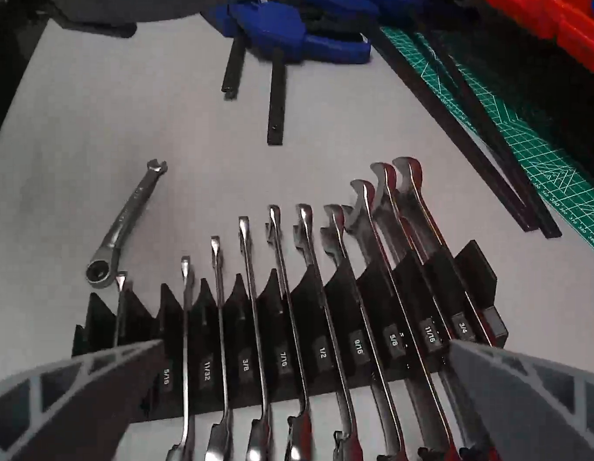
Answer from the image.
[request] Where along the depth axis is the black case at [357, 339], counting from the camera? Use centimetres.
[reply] 20.6 cm
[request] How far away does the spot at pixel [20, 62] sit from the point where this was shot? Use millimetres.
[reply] 1808 mm
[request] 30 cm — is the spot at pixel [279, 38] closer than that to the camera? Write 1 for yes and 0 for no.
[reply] 0
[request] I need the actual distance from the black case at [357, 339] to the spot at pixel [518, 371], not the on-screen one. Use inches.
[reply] 5.1 in
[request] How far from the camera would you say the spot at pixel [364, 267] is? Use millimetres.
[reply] 262 mm
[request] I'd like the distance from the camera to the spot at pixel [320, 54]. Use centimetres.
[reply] 44.6 cm
